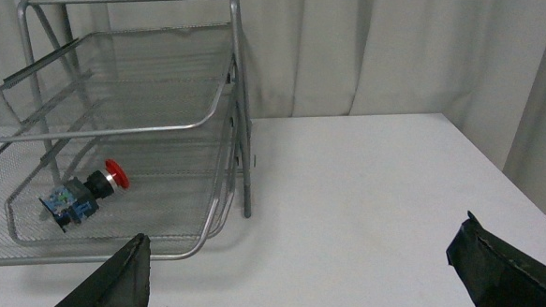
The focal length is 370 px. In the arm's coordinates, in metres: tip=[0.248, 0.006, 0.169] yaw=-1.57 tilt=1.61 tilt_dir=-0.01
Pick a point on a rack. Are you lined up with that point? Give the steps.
Rack: pixel (197, 245)
Where the gripper would land if it went straight down: below the image
Offset right in the image ≈ -0.064 m
Offset up in the image ≈ 0.166 m
Image right, in the arm's axes = (cos(yaw), sin(yaw)) = (cos(-1.57), sin(-1.57)) = (0.001, -1.000)
Image up, in the arm's axes = (-sin(yaw), cos(yaw)) = (1.000, 0.001)
Move = offset right * image right + offset up * image up = -0.064 * (0.001, -1.000) + 0.166 * (1.000, 0.001) = (0.166, 0.064) m
Target = tip + move = (0.248, 0.006) + (0.166, 0.064) = (0.414, 0.070) m
Length of the move = sqrt(0.166^2 + 0.064^2) = 0.178 m
Lined up (within 0.02 m)? 0.178 >= 0.02, so no
